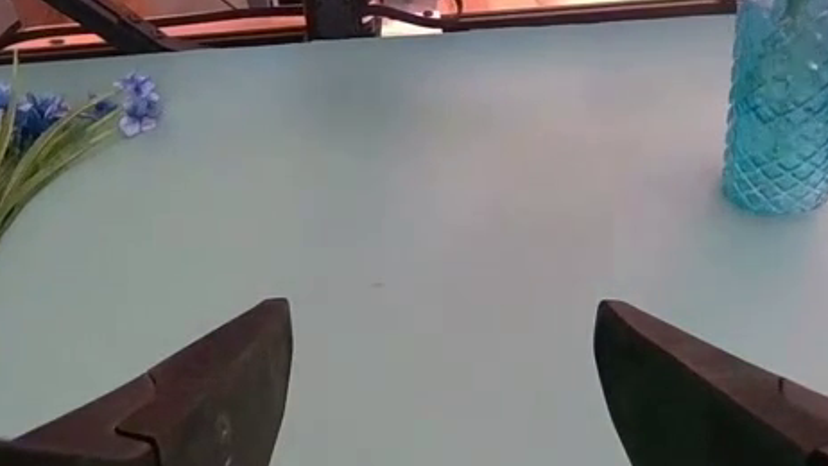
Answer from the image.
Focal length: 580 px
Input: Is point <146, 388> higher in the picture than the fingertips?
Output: No.
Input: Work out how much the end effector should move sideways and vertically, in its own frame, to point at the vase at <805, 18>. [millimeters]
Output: To center the vase at <805, 18> on the tool axis, the gripper moves 176 millimeters right and 53 millimeters up.
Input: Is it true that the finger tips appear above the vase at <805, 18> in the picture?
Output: No.
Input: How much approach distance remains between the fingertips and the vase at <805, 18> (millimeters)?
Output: The axial distance from the jaws to the vase at <805, 18> is 181 millimeters.
